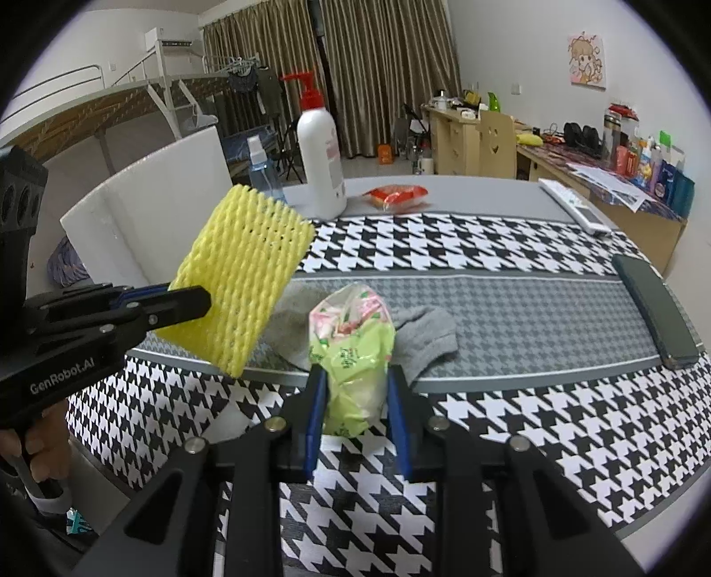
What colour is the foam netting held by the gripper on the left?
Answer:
Bright yellow
Give me the depth of the spot at (x=350, y=133). In centimeters, please.
Answer:
316.4 centimetres.
I'm checking: the spot located at (x=240, y=275) further than 30 centimetres from the camera? True or false?
Answer:
False.
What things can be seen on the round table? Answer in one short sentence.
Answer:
The table holds a pump bottle, a spray bottle, a small snack packet, a grey cloth, a crumpled plastic packet, a remote control and a phone-like dark slab.
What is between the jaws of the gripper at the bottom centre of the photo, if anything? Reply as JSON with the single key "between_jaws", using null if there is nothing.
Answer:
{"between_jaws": "crumpled green and pink plastic packet"}
Report the depth value at the spot located at (x=427, y=337). In centimeters, please.
Answer:
17.4 centimetres.
